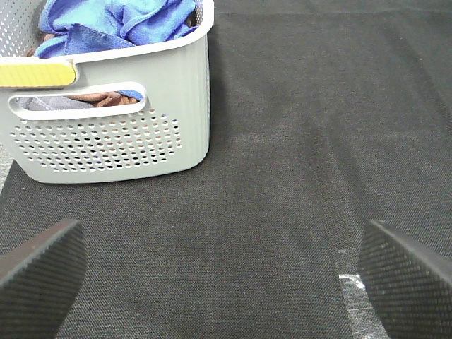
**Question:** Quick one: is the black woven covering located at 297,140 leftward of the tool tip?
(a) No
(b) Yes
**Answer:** a

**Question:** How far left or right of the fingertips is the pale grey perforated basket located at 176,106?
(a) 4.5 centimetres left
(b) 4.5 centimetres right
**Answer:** a

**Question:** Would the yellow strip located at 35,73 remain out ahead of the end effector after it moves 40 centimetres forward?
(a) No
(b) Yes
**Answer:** a

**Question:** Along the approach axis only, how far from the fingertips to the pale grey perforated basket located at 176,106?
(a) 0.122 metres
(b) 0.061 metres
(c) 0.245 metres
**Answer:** c

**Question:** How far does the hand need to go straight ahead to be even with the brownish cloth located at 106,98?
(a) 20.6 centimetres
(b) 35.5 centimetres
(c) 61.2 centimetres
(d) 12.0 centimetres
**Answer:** b

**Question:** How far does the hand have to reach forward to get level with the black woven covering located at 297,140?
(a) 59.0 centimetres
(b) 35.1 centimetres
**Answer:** b

